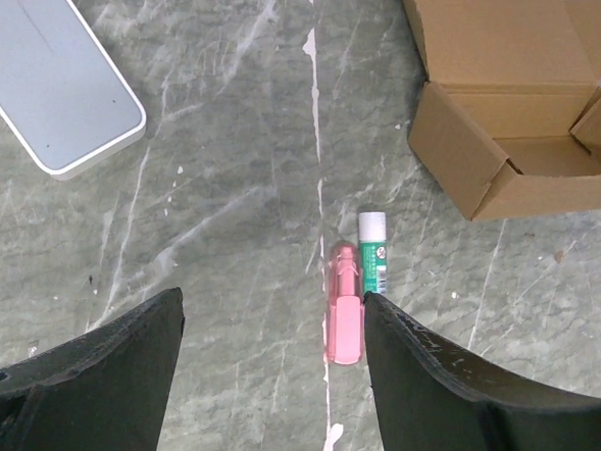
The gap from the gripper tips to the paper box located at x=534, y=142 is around 343 millimeters.
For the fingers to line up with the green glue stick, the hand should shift 64 millimeters right.
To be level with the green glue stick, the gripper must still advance 139 millimeters.
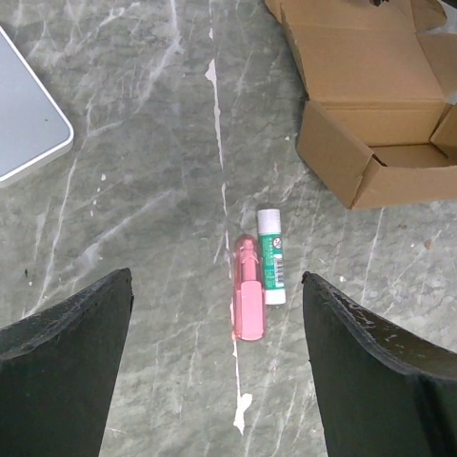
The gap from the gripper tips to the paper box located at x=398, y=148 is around 354 millimeters.
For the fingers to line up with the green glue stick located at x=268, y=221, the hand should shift 35 millimeters right.
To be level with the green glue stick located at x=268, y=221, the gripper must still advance 150 millimeters.
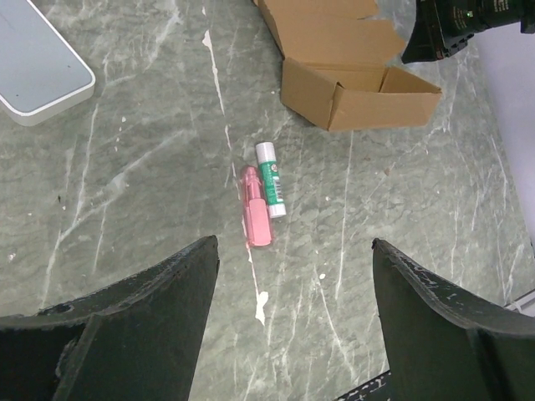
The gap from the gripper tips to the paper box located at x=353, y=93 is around 249 millimeters.
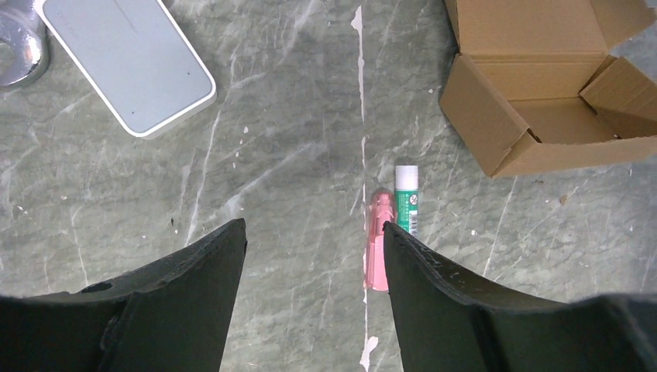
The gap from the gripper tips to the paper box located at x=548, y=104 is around 327 millimeters.
